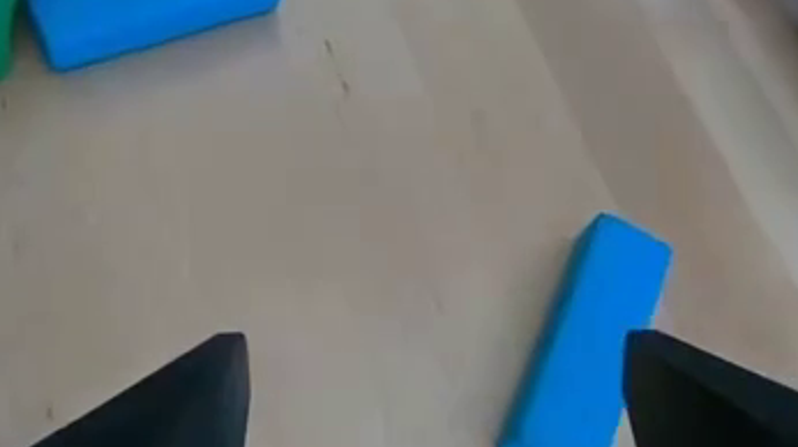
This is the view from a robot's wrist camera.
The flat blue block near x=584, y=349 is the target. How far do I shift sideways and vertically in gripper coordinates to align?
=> right by 49 mm / down by 39 mm
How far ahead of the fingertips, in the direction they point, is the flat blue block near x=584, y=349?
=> approximately 81 mm
